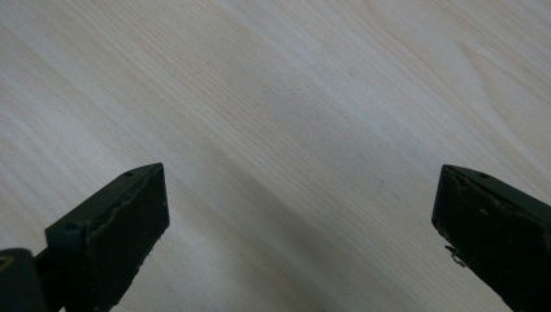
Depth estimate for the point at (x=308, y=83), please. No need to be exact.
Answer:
6 in.
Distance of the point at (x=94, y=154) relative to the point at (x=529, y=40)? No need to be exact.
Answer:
9 in.
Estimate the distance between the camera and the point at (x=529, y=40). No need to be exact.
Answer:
6 in.
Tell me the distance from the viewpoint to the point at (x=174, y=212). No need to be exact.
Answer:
5 in.
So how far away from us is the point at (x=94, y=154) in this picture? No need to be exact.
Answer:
5 in.
